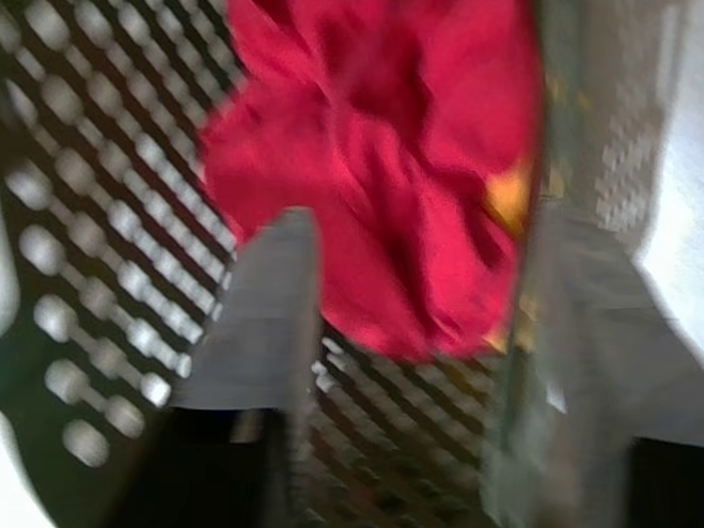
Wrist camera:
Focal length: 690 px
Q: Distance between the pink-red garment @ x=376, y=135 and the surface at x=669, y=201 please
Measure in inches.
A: 10.0
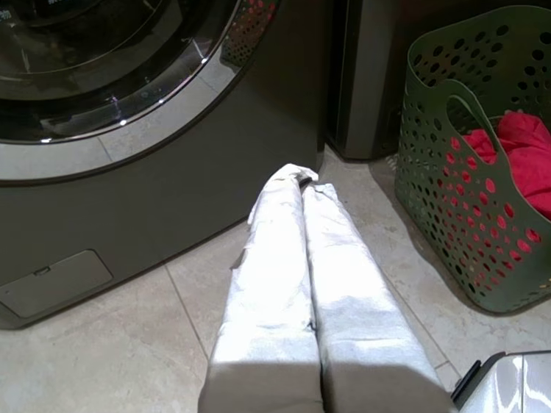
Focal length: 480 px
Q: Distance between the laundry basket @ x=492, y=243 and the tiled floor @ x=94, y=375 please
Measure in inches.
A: 25.0
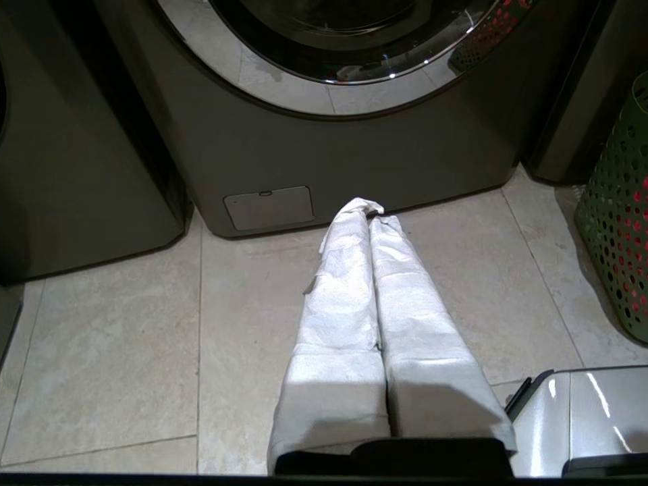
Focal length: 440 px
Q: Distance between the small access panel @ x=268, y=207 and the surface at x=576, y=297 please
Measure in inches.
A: 23.9
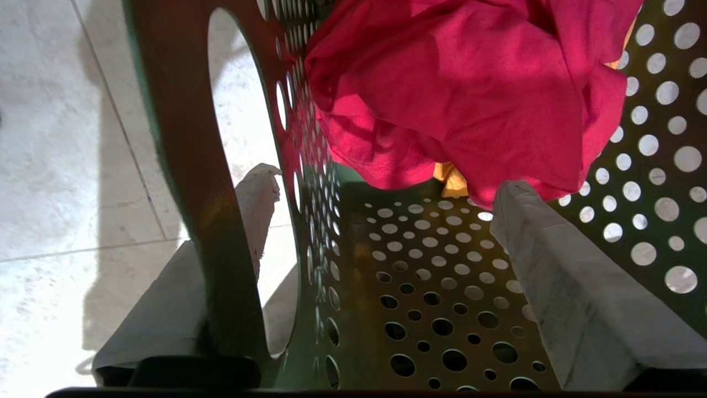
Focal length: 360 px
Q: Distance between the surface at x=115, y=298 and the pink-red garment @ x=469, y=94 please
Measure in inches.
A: 22.1
